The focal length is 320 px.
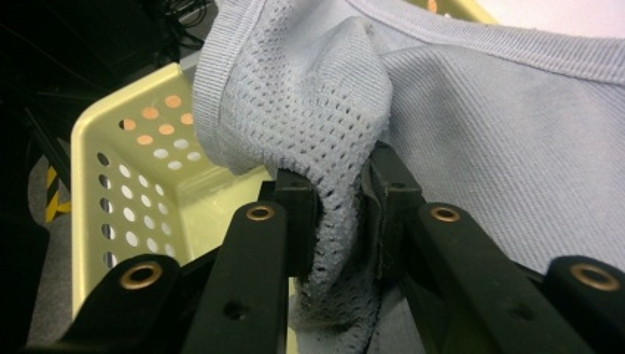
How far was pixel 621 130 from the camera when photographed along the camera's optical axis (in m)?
0.098

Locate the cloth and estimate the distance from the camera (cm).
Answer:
(478, 133), 9.9 cm

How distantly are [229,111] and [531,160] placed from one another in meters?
0.093

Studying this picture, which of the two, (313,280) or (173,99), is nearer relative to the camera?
(313,280)

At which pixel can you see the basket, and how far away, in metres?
[133,170], 0.195 metres

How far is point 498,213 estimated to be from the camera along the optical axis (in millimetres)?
94

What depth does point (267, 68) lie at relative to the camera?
104mm

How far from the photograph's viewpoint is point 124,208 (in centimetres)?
17.5

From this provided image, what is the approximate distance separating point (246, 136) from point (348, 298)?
5.7cm

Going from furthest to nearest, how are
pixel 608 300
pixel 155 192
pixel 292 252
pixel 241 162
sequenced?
1. pixel 155 192
2. pixel 241 162
3. pixel 292 252
4. pixel 608 300

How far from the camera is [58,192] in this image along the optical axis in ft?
3.534

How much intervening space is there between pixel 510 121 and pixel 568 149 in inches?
0.73

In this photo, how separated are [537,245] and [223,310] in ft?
0.283

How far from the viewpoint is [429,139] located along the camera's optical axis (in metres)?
0.110

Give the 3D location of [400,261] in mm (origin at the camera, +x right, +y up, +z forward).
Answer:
(23, -22, 84)

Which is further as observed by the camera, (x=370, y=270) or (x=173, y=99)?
(x=173, y=99)

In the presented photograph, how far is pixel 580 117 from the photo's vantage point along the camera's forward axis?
101 mm

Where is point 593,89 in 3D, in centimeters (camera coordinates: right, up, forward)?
(9.1, 2.8, 10.3)

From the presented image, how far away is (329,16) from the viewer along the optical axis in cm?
14.2
